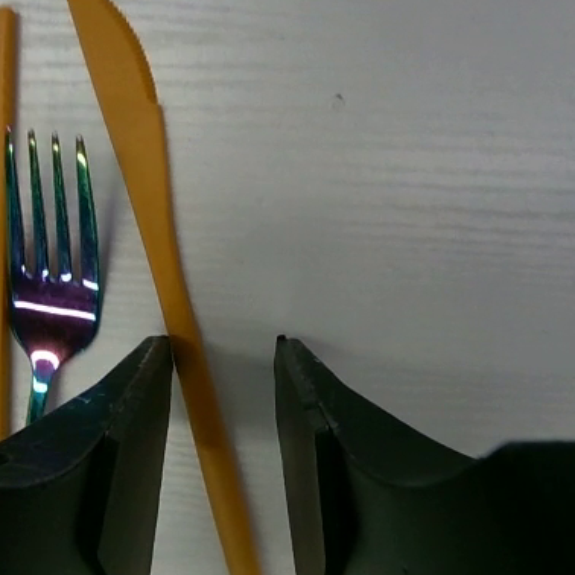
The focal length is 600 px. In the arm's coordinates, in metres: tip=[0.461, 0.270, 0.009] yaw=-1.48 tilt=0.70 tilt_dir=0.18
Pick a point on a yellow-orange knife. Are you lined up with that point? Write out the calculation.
Yellow-orange knife: at (119, 67)
Where the gripper would land if it went straight down: (220, 348)
Error right in the image ≈ -0.023 m
Error up in the image ≈ 0.068 m
Image right, in the arm's axes = (cos(yaw), sin(yaw)) = (cos(-1.48), sin(-1.48)) = (0.091, -0.996)
Image up, in the arm's axes = (-sin(yaw), cos(yaw)) = (0.996, 0.091)
Move = error right × image right + error up × image up = -0.023 × (0.091, -0.996) + 0.068 × (0.996, 0.091) = (0.066, 0.029) m
Target = tip + move = (0.461, 0.270) + (0.066, 0.029) = (0.527, 0.299) m
Length of the move = √(0.066² + 0.029²) = 0.072 m
Lined up (within 0.02 m)? 0.072 ≥ 0.02, so no
